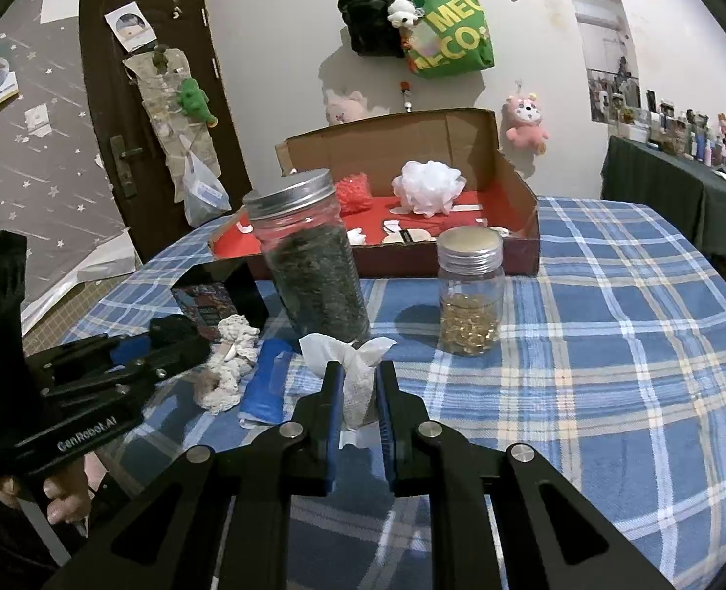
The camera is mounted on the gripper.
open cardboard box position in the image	516,176
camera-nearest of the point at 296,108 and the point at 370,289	point at 370,289
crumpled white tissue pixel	347,352
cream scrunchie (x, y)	230,360
